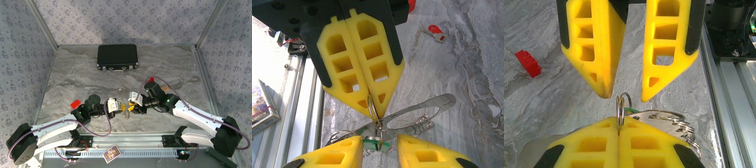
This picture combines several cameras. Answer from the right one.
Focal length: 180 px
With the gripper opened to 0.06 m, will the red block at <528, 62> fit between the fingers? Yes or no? Yes.
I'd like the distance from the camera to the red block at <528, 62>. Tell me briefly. 0.342 m.
